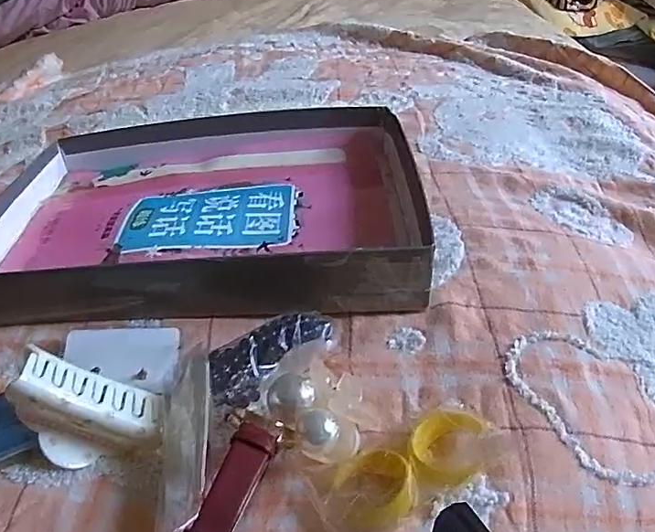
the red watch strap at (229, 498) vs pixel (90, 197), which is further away pixel (90, 197)
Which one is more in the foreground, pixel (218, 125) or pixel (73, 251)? pixel (73, 251)
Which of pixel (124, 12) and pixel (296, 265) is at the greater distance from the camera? pixel (124, 12)
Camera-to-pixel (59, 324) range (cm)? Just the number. 30.8
